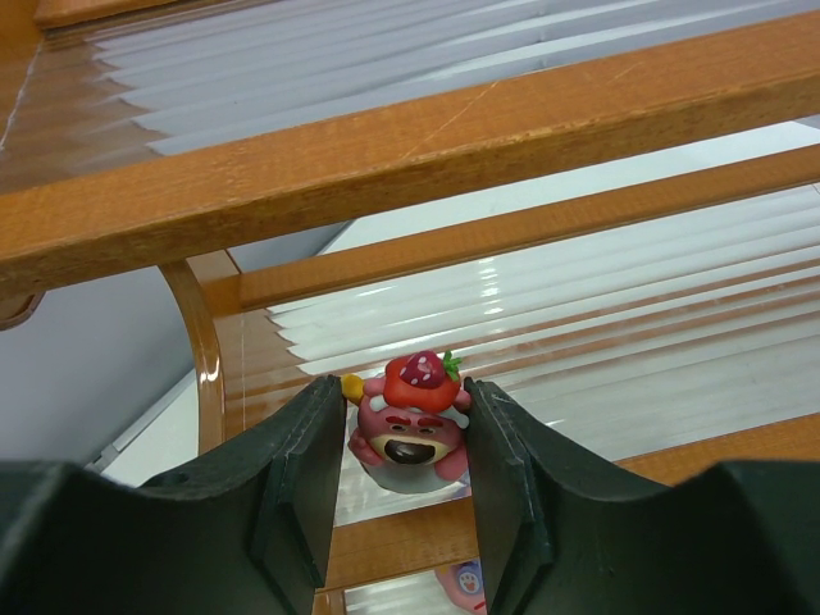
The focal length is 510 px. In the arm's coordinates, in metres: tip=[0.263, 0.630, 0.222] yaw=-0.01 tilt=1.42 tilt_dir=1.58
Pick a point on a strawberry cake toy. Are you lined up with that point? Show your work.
Strawberry cake toy: at (405, 442)
Going straight down, the gripper lands at: (397, 369)
Gap right in the image ≈ 0.003 m
Gap up in the image ≈ -0.024 m
Image right, in the arm's axes = (cos(yaw), sin(yaw)) = (cos(-0.01), sin(-0.01)) = (1.000, -0.010)
Image up, in the arm's axes = (-sin(yaw), cos(yaw)) = (0.010, 1.000)
Move = gap right * image right + gap up * image up = 0.003 * (1.000, -0.010) + (-0.024) * (0.010, 1.000) = (0.003, -0.024) m
New position = tip + move = (0.263, 0.630) + (0.003, -0.024) = (0.266, 0.606) m
Length of the move = sqrt(0.003^2 + (-0.024)^2) = 0.024 m
Lined up (within 0.02 m)? 0.024 >= 0.02, so no
